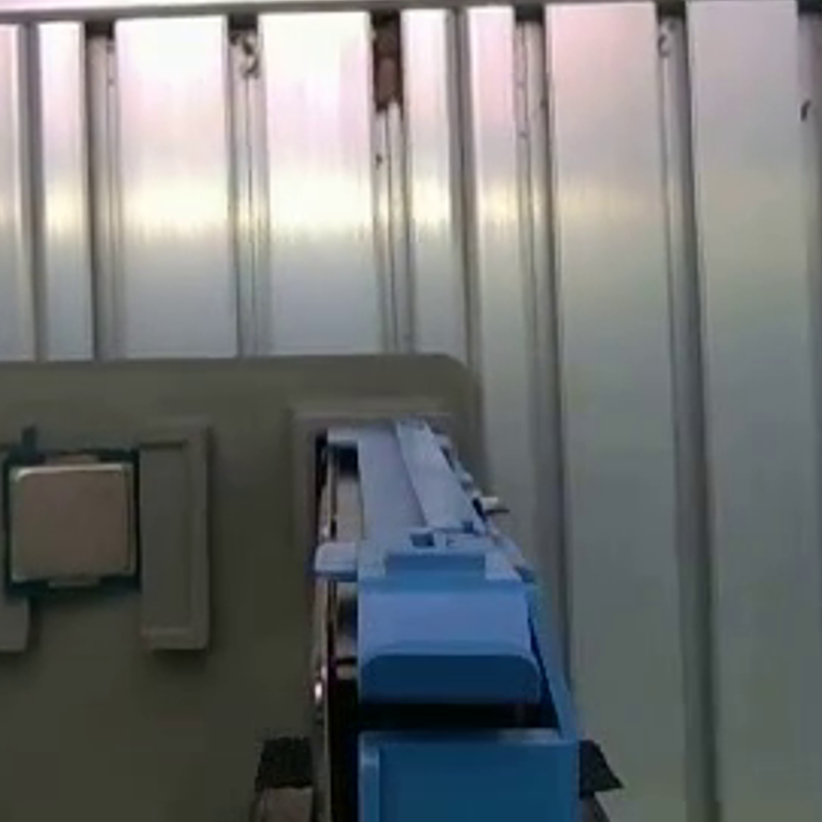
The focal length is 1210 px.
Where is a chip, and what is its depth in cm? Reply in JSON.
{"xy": [71, 520], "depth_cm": 31.4}
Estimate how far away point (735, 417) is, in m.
0.34
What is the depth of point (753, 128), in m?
0.34
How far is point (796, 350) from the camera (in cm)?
33.6
